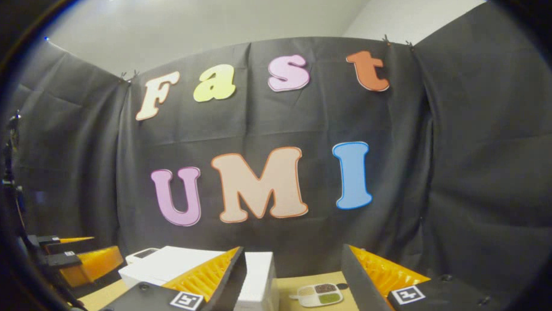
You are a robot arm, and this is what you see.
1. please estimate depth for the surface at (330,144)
About 803mm
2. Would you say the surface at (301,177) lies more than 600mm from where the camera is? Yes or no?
Yes
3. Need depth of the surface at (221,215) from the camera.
About 808mm
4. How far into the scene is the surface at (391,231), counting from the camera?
About 762mm
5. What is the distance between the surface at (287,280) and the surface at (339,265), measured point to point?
About 258mm
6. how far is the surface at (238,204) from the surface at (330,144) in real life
About 496mm
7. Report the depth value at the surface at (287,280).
About 723mm
